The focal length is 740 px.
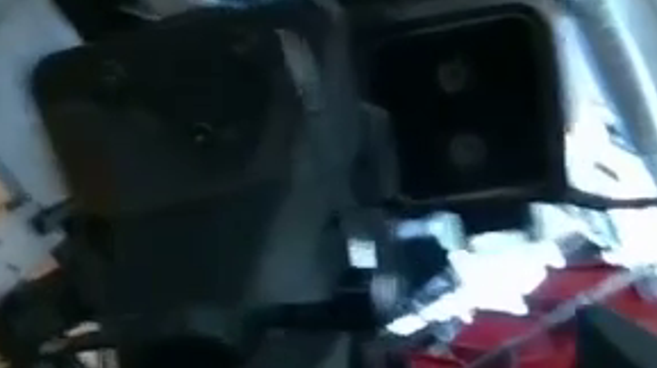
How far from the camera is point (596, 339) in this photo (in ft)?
0.295

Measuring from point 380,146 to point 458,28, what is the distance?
33 millimetres

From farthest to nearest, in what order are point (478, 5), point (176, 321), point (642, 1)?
point (642, 1), point (478, 5), point (176, 321)

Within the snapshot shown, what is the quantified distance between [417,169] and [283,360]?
10.6 cm

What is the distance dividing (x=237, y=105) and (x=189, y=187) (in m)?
0.020

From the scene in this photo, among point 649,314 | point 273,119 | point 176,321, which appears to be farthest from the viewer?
point 649,314

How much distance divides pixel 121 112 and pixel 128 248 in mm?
33

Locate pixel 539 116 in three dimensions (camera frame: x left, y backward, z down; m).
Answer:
(-0.051, -0.173, -0.016)

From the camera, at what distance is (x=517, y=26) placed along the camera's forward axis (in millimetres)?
166

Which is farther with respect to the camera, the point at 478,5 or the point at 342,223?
the point at 478,5

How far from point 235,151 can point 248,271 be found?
0.030m

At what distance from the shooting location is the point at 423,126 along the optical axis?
0.179 m

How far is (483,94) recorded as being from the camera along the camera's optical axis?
17.4 cm

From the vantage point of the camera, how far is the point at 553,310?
2516 mm

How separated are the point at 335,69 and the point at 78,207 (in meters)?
0.052

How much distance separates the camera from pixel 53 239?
76.1 centimetres

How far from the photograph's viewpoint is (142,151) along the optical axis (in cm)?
13.6

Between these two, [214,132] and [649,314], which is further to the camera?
[649,314]

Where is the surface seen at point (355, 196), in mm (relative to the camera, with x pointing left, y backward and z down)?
(-6, -151, 3)

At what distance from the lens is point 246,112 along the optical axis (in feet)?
0.441

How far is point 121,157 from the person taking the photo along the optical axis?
0.448 feet

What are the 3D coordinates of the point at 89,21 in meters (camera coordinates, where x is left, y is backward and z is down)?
(0.049, -0.159, -0.034)

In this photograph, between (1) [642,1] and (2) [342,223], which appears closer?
(2) [342,223]
